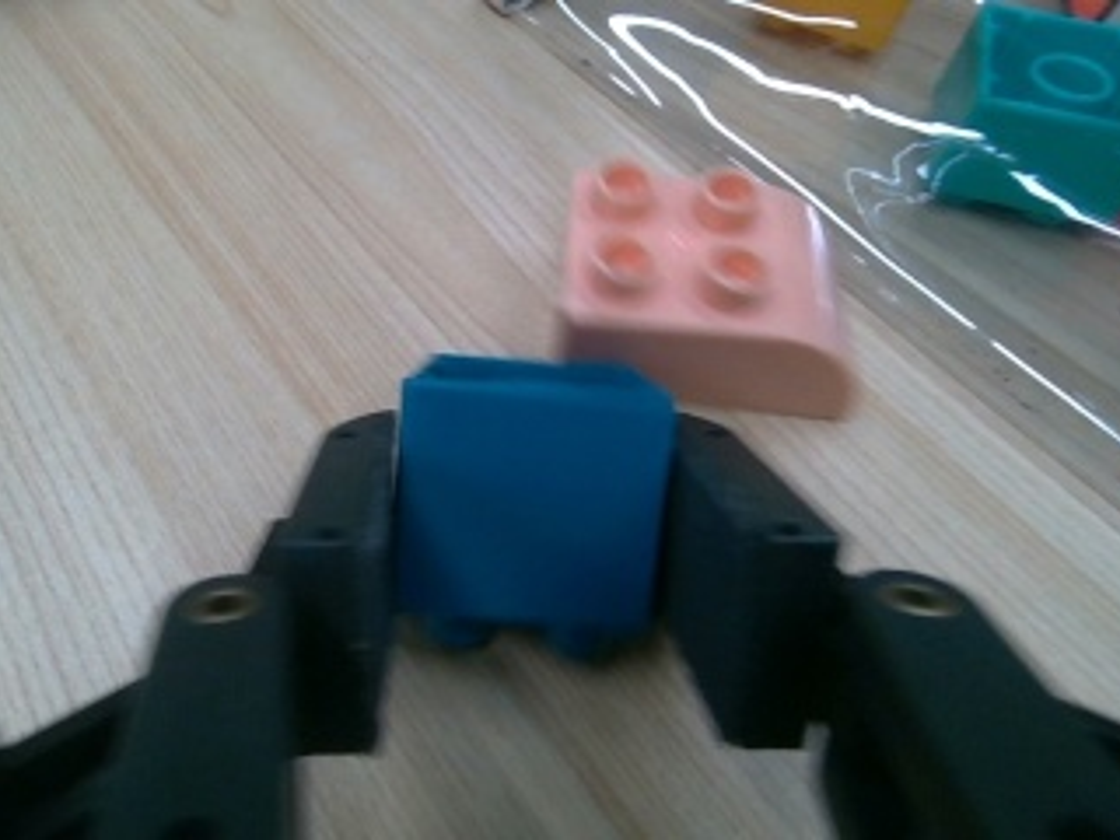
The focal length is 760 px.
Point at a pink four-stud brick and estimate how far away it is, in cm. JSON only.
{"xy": [701, 295], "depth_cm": 10.8}
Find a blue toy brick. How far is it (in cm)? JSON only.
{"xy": [533, 502], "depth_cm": 8.2}
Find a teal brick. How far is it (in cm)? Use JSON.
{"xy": [1065, 103], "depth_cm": 12.8}
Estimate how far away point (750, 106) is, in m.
0.160
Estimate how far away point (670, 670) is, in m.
0.097
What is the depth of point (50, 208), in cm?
14.7
